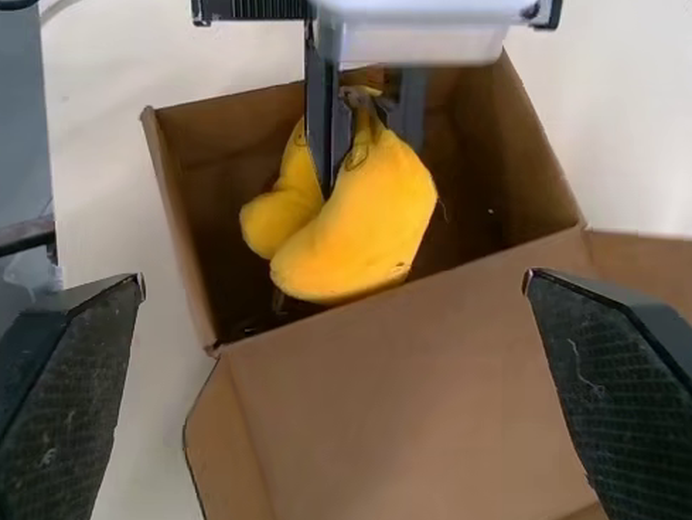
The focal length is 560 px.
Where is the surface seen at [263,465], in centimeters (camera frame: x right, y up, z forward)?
(-2.8, -6.8, 18.7)

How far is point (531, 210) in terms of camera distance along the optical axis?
23.3cm

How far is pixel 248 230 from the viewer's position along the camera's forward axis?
20.4cm

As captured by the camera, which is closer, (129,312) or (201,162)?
(129,312)

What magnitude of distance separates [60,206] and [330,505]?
18.3 centimetres

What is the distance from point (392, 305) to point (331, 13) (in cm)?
10.7

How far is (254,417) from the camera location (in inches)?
7.27

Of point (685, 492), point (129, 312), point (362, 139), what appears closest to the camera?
point (685, 492)

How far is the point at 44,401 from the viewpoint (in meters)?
0.06

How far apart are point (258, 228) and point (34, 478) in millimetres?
147

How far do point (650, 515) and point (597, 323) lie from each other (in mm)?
24

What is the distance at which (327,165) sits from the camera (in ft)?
0.61

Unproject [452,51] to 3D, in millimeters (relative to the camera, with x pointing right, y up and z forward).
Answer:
(22, 43, 116)

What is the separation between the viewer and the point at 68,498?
0.223 feet

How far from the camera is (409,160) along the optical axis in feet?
0.59

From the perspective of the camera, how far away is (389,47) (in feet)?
0.37

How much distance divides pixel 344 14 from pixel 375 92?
0.271ft

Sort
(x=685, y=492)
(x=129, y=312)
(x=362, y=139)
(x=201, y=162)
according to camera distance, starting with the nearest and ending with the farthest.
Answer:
(x=685, y=492)
(x=129, y=312)
(x=362, y=139)
(x=201, y=162)

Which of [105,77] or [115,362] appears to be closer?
[115,362]

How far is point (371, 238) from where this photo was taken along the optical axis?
180 millimetres

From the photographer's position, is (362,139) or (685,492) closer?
(685,492)

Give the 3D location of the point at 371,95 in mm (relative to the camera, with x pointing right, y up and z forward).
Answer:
(8, 53, 181)

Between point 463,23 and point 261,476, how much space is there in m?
0.15
